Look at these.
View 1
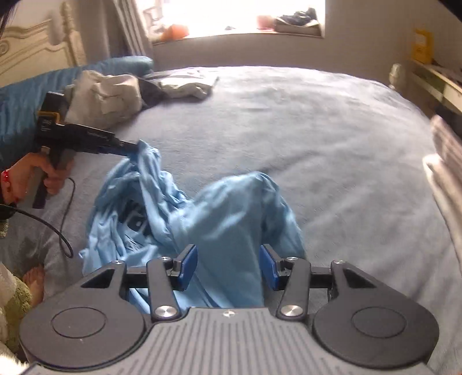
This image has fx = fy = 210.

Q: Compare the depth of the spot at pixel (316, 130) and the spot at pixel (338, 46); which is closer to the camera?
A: The spot at pixel (316, 130)
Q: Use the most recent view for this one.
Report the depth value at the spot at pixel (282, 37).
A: 123.7 cm
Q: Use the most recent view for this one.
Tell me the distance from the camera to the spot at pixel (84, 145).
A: 26.4 cm
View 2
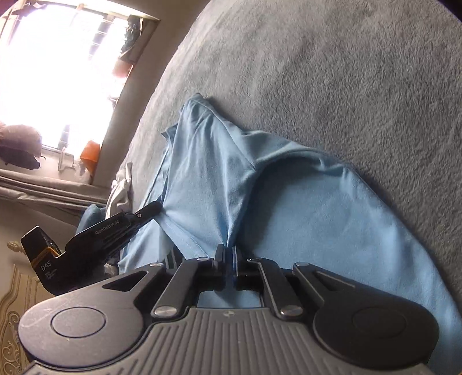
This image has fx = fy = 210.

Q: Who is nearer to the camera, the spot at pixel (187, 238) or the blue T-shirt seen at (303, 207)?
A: The blue T-shirt seen at (303, 207)
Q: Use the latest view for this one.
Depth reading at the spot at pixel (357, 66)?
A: 10.2 cm
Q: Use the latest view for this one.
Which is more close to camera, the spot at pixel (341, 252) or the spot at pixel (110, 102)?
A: The spot at pixel (341, 252)
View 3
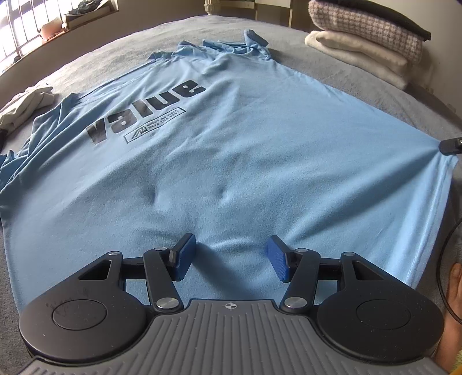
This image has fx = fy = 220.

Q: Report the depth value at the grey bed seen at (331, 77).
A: 32.7 cm
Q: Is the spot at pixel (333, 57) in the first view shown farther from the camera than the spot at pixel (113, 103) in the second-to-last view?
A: No
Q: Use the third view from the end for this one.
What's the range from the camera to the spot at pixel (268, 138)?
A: 43.5 cm
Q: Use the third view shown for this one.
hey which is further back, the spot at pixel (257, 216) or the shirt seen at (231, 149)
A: The shirt seen at (231, 149)
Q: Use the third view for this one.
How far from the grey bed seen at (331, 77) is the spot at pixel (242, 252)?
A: 35.3 cm
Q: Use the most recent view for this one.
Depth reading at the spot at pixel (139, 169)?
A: 19.6 cm
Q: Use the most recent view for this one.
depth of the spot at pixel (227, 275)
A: 14.4 cm
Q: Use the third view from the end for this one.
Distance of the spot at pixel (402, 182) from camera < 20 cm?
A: No
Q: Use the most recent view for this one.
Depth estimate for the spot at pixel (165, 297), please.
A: 6.3 cm
